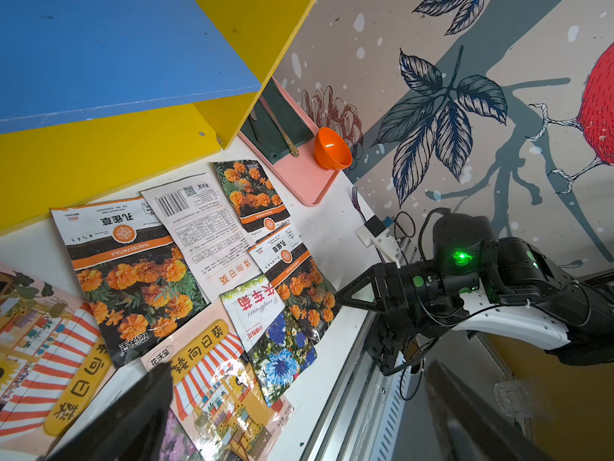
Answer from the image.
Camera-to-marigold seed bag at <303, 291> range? approximately 44.8 centimetres
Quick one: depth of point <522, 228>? approximately 65.1 centimetres
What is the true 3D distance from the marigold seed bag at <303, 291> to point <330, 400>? approximately 15.7 centimetres
